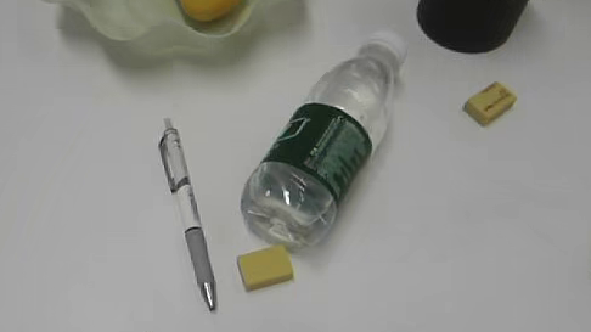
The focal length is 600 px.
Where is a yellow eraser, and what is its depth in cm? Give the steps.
Location: (268, 266)
Endpoints: (241, 274), (290, 260)
Apparent span = sqrt((290 - 241)^2 + (274 - 260)^2) = 51 px
Physical span ≈ 3.2 cm
Distance = focal length * physical span / apparent span = 600 * 3.2 / 51 = 37.6 cm
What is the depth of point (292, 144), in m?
0.364
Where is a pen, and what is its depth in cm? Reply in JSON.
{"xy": [170, 146], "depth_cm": 41.7}
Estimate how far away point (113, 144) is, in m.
0.427
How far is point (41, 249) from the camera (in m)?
0.387
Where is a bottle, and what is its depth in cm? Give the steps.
Location: (294, 191)
Endpoints: (294, 116), (367, 157)
Apparent span = sqrt((367 - 294)^2 + (157 - 116)^2) = 84 px
Physical span ≈ 5.3 cm
Distance = focal length * physical span / apparent span = 600 * 5.3 / 84 = 37.9 cm
